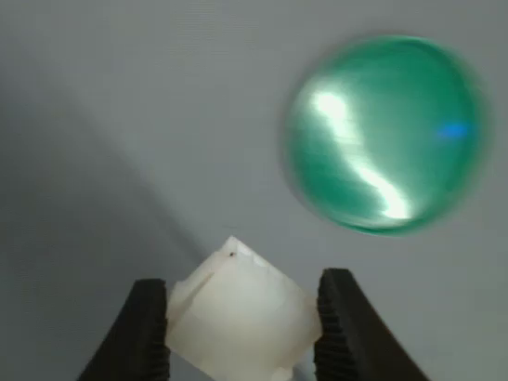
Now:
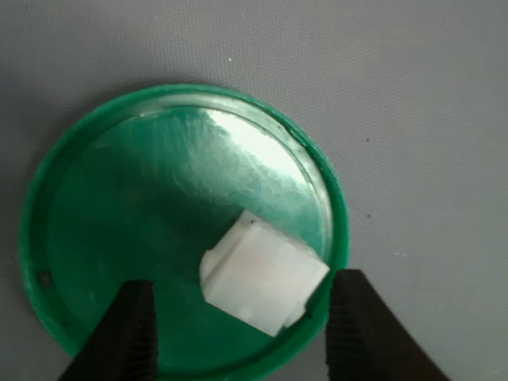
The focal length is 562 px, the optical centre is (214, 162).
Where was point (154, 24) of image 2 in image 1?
[389, 1]
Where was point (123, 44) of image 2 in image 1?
[369, 7]
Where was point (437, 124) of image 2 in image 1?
out of view
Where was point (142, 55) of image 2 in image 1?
[377, 16]
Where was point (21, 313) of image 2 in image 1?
[261, 155]
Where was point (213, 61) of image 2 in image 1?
[414, 31]
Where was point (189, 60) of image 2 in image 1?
[402, 27]
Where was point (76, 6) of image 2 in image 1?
out of view
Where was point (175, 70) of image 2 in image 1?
[392, 30]
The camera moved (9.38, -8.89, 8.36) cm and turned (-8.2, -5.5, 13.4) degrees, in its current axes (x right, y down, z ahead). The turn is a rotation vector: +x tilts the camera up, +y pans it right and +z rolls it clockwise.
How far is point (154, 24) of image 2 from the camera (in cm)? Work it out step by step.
Same point in image 1: (389, 1)
Lens distortion: small
Without the rotation = (389, 1) rotated by (8.2, 5.5, -13.4) degrees = (406, -144)
Shift in x = 406 - 154 = 252 px
Pixels from centre = 406 - 214 = 192 px
Depth = (focal length * move right - pixels from centre * move ahead) / shift = (562 * 9.38 - 192 * 8.36) / 252 = (5271.56 - 1605.12) / 252 = 3666.44 / 252 = 14.5 cm
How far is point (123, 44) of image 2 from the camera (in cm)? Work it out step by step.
Same point in image 1: (369, 7)
Lens distortion: small
Without the rotation = (369, 7) rotated by (8.2, 5.5, -13.4) degrees = (385, -131)
Shift in x = 385 - 123 = 262 px
Pixels from centre = 385 - 214 = 171 px
Depth = (focal length * move right - pixels from centre * move ahead) / shift = (562 * 9.38 - 171 * 8.36) / 262 = (5271.56 - 1429.56) / 262 = 3842 / 262 = 14.7 cm
